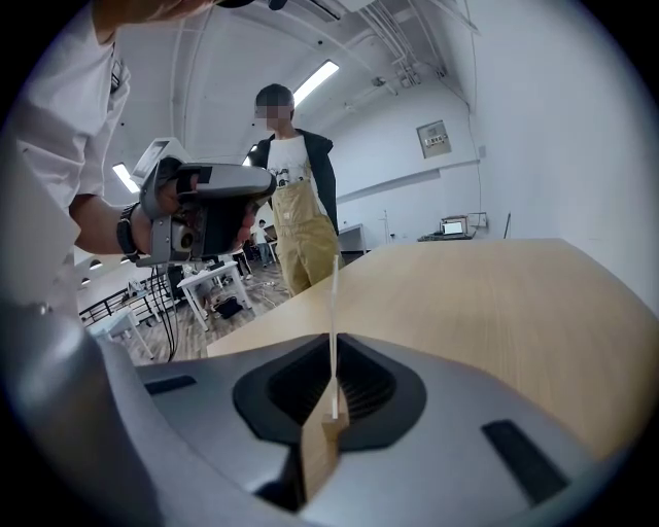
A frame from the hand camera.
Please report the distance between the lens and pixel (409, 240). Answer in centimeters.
289.4 centimeters
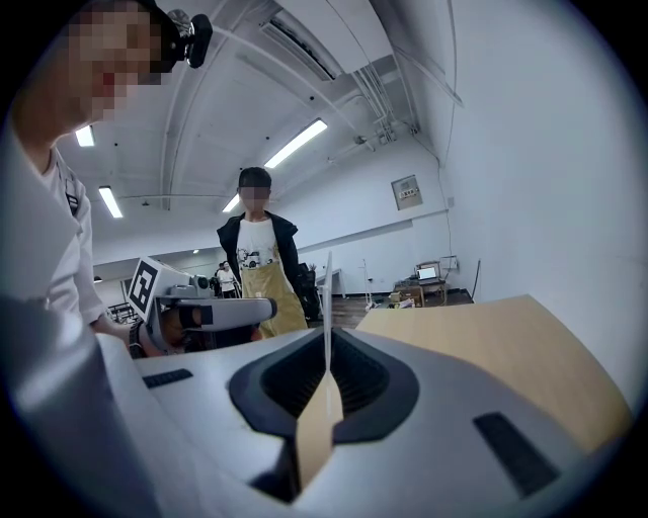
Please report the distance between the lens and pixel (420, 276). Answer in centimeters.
226.7 centimeters
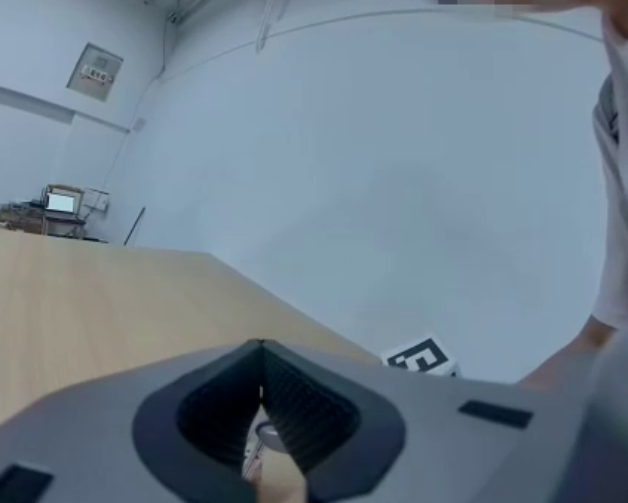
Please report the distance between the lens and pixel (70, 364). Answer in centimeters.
19.6 centimeters
